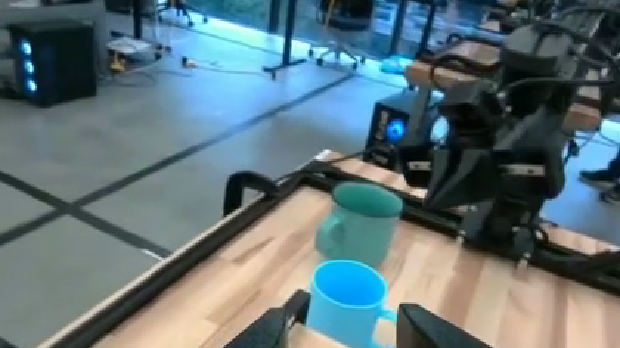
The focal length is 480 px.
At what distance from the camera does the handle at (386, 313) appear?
21.0 inches
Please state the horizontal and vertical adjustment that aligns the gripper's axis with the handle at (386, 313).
right by 3.4 inches, down by 7.9 inches
